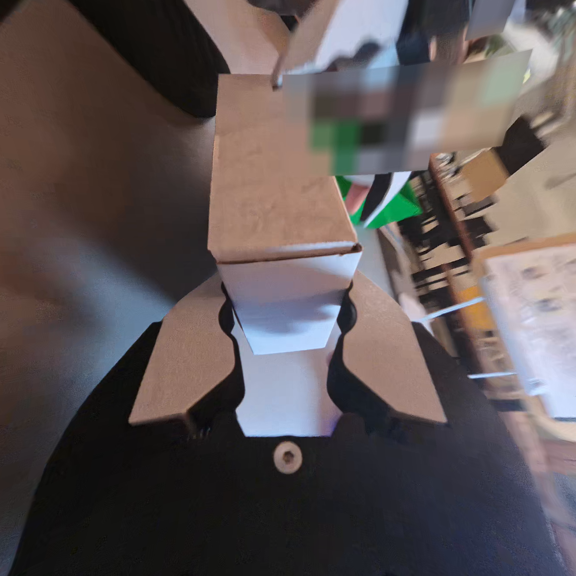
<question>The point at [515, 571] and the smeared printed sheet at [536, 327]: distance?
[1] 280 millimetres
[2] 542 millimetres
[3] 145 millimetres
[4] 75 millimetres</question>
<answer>2</answer>
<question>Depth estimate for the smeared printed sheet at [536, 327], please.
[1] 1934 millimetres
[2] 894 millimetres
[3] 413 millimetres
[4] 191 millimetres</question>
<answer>3</answer>
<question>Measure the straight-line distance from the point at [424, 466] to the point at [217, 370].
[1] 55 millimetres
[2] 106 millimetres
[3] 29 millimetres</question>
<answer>1</answer>
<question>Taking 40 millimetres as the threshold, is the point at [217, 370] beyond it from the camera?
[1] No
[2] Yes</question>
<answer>2</answer>
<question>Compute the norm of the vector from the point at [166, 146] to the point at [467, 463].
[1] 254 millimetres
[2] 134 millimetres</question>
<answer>1</answer>
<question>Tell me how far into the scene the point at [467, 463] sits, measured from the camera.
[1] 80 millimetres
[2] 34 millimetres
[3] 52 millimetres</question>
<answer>3</answer>
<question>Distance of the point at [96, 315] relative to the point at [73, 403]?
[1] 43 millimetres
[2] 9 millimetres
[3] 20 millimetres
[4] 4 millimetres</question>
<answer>1</answer>
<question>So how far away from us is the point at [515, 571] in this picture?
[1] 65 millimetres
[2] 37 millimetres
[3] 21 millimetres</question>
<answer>2</answer>
